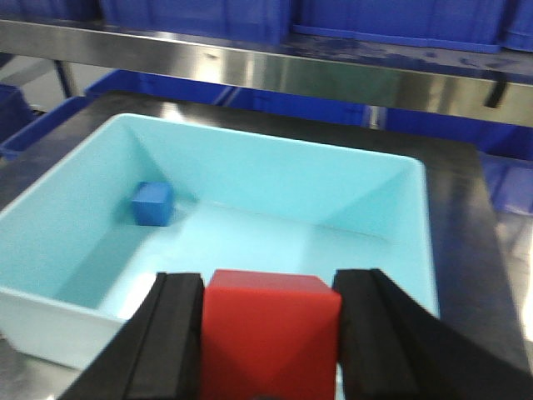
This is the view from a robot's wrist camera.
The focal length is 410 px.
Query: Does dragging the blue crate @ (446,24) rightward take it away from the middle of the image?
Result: Yes
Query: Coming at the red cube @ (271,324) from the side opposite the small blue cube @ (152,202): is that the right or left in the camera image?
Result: Right
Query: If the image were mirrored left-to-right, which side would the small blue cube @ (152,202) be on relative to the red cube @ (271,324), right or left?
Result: Right
